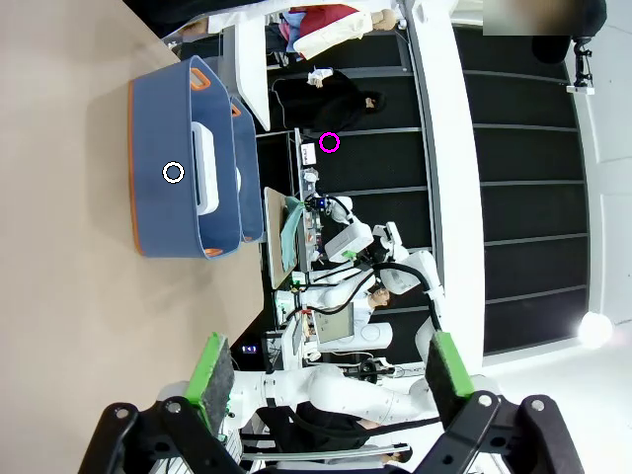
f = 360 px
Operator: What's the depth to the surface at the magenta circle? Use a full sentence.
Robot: The distance from the camera to the surface at the magenta circle comes out to 4.77 m.
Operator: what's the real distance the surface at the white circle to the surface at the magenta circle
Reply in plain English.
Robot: Straight-line distance, the surface at the white circle to the surface at the magenta circle: 4.60 m.
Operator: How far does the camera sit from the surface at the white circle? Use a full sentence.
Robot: The surface at the white circle sits 0.41 m from the camera.
